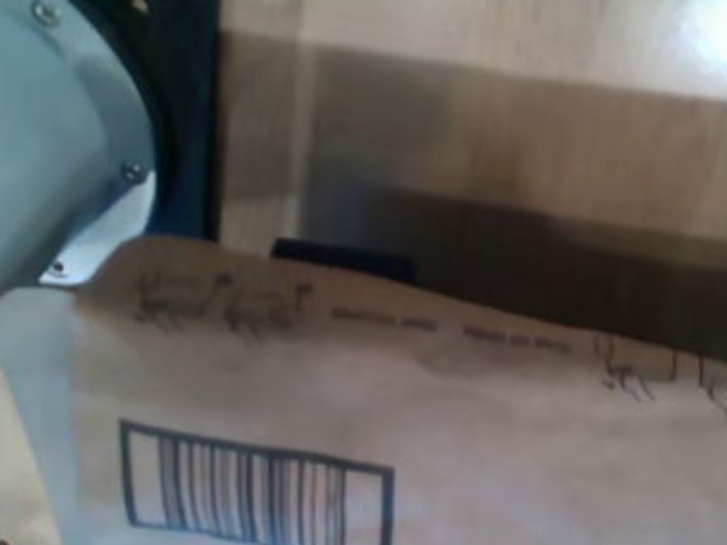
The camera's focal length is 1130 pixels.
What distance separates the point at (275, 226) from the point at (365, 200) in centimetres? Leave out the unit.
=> 3.5
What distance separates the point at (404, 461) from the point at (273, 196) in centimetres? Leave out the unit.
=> 12.6
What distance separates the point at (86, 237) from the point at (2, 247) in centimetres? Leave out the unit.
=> 7.6
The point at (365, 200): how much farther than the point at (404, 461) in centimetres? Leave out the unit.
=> 8.4
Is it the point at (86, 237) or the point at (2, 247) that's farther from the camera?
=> point at (86, 237)
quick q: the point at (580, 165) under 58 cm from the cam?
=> yep
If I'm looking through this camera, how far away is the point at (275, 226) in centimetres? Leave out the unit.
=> 39.0
